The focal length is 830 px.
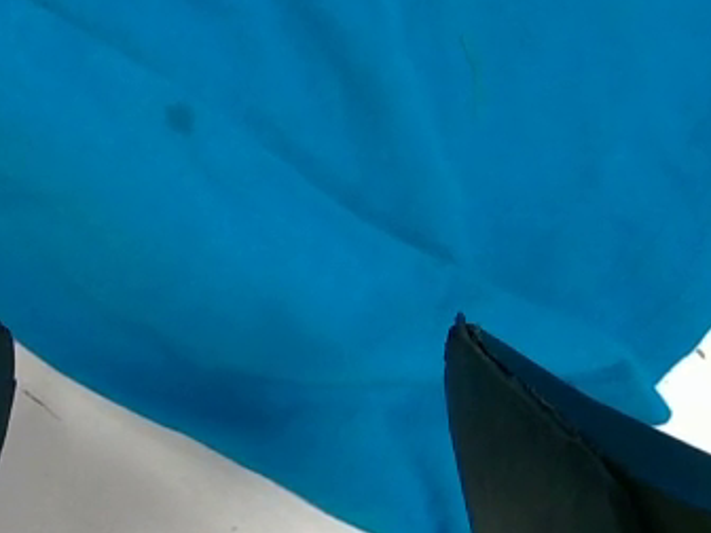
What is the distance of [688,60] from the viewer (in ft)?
0.849

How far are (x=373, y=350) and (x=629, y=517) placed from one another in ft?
0.521

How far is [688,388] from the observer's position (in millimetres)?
285

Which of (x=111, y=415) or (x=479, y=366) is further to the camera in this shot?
(x=111, y=415)

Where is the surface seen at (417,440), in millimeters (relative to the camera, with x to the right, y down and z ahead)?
(18, 51, 247)

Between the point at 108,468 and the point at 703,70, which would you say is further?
the point at 703,70

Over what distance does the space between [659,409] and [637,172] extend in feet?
0.242

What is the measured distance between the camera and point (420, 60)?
0.759 ft

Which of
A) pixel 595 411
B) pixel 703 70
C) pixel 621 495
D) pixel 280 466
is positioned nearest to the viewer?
pixel 621 495

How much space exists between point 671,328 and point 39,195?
0.197 metres

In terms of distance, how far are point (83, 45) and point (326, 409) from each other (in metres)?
0.119

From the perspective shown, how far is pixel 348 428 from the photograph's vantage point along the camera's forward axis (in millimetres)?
240

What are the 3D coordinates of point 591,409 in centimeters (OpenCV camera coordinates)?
(2.8, 1.7, 10.4)

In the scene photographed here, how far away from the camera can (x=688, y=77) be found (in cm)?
25.9

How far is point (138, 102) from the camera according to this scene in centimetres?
20.5

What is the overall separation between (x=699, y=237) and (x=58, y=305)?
0.195 m

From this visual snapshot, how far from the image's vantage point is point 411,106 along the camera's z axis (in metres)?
0.232

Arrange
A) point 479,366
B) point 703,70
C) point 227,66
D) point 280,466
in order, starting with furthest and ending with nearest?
point 703,70, point 280,466, point 227,66, point 479,366

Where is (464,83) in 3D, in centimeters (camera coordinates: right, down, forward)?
(3.0, -5.2, 23.7)

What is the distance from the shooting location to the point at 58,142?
19.8 centimetres

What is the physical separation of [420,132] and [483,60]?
28 millimetres

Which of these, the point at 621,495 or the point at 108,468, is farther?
the point at 108,468

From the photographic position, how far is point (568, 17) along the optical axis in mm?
244
